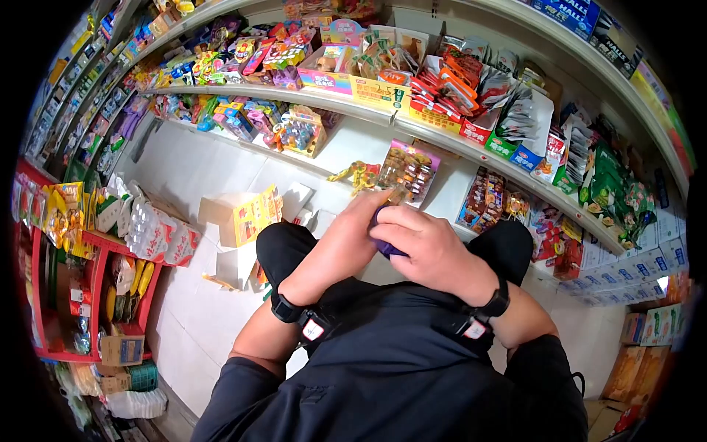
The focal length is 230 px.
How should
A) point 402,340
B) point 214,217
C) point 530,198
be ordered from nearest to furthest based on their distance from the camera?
point 402,340 < point 530,198 < point 214,217

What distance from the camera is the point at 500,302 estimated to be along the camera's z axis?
0.816ft

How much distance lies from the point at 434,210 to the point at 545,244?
0.509 metres

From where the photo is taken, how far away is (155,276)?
923 millimetres

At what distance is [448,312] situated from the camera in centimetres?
31.2

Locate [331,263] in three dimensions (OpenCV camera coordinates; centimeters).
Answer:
(-3.4, 4.8, 27.7)

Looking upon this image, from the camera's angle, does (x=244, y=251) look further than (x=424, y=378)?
Yes

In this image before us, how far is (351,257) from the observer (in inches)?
11.08

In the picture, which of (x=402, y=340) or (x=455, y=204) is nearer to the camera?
(x=402, y=340)

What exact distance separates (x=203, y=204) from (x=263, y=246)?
0.623m

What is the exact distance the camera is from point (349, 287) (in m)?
0.542

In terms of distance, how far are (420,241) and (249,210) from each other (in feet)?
3.275

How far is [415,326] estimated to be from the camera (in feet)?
0.978

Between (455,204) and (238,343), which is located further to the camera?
(455,204)

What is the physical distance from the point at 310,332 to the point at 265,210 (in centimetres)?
81.7

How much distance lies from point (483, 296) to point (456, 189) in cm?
70.1

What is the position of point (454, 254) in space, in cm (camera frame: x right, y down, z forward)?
(11.4, 3.5, 25.1)

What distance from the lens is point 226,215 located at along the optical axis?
0.987 metres

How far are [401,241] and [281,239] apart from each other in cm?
34.7

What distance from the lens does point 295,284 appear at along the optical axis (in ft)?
0.925

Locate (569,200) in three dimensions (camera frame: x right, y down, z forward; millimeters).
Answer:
(563, -65, 405)

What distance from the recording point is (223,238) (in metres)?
0.944

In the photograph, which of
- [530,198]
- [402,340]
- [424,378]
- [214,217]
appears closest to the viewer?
[424,378]
